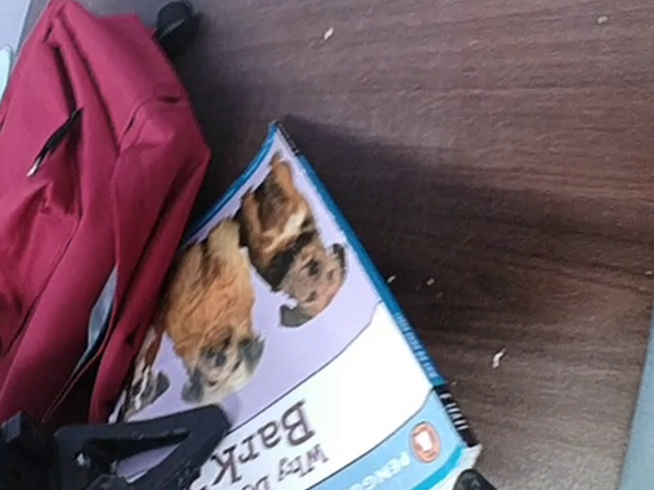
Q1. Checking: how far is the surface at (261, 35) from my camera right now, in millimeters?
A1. 333 mm or so.

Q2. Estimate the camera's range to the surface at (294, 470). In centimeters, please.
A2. Maybe 15.6 cm.

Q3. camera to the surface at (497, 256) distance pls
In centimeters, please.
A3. That's 23.0 cm.

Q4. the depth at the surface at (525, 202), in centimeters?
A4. Roughly 22.4 cm.

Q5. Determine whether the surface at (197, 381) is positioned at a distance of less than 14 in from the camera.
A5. yes

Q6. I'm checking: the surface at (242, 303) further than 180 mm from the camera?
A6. yes

